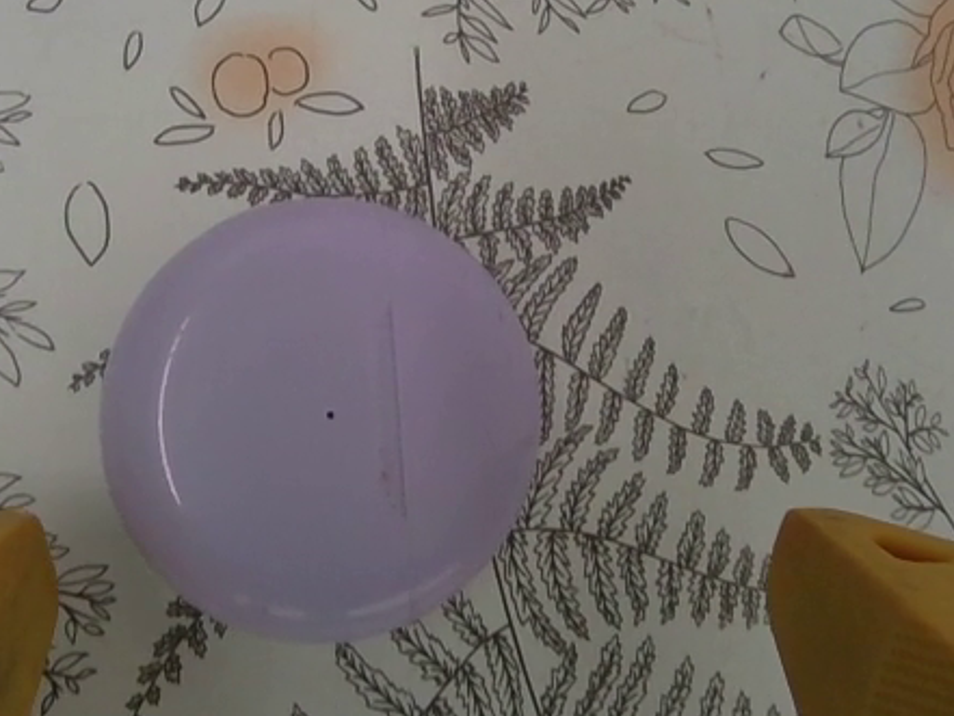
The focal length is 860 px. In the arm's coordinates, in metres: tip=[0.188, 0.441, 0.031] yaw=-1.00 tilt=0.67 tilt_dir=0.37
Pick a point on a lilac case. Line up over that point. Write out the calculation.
Lilac case: at (321, 416)
Going straight down, the gripper lands at: (412, 555)
Error right in the image ≈ -0.011 m
Error up in the image ≈ 0.015 m
Image right, in the arm's axes = (cos(yaw), sin(yaw)) = (cos(-1.00), sin(-1.00)) = (0.540, -0.841)
Image up, in the arm's axes = (-sin(yaw), cos(yaw)) = (0.841, 0.540)
Move = error right × image right + error up × image up = -0.011 × (0.540, -0.841) + 0.015 × (0.841, 0.540) = (0.007, 0.017) m
Goal = tip + move = (0.188, 0.441) + (0.007, 0.017) = (0.195, 0.458) m
Distance to move = √(0.007² + 0.017²) = 0.018 m
Lined up already (within 0.02 m)? 0.018 < 0.02, so yes
